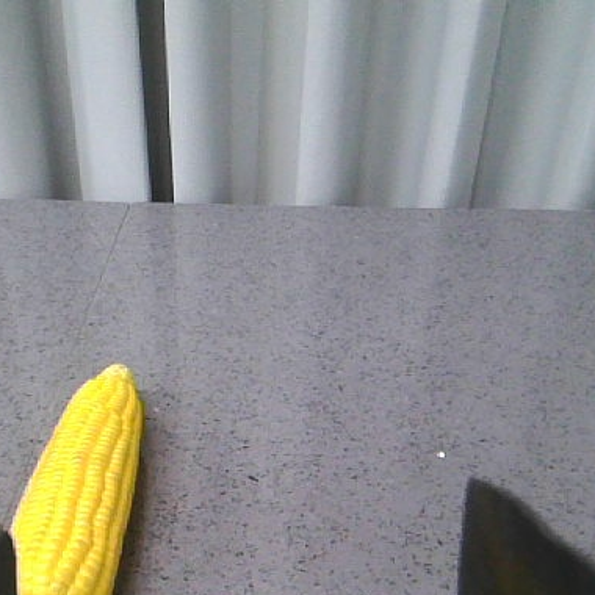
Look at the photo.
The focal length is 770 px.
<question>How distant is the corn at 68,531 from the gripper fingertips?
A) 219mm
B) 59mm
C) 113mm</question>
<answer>A) 219mm</answer>
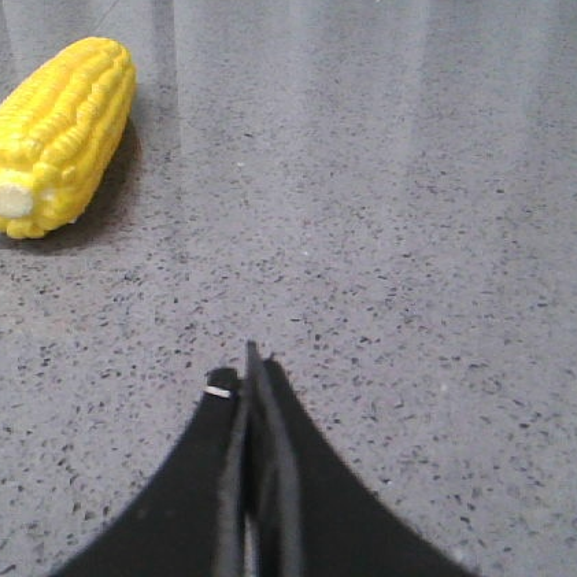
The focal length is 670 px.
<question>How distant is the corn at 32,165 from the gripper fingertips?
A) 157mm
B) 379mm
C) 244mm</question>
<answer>A) 157mm</answer>
